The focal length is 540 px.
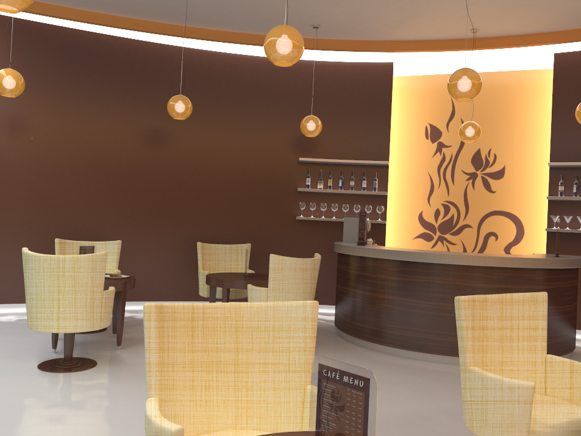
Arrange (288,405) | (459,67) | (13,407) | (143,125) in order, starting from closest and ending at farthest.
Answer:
(288,405)
(13,407)
(143,125)
(459,67)

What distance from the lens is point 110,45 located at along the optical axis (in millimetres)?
7509

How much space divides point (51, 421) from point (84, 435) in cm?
34

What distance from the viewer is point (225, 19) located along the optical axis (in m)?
7.22

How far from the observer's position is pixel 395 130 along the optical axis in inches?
347

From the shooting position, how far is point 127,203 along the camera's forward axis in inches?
300

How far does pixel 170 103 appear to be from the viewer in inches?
250

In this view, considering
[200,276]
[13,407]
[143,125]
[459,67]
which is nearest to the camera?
[13,407]

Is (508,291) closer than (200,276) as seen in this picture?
Yes

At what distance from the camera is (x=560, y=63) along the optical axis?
724 centimetres

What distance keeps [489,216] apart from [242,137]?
3.96 m

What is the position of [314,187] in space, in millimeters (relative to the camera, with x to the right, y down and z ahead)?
(370, -463, 8190)

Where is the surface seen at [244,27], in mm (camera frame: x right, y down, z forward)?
(-643, -2649, 7484)

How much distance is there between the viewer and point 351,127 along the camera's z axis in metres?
8.16

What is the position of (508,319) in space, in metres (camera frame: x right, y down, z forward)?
(1.24, 0.58, 3.07)

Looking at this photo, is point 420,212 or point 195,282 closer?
point 195,282

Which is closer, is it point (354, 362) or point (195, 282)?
point (354, 362)

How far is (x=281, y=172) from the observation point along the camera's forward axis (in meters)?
8.17

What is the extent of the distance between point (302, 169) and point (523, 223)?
3428 mm

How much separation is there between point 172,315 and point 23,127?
597cm

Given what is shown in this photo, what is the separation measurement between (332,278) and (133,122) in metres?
3.67

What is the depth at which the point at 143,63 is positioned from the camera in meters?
7.67

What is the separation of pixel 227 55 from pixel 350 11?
214 cm
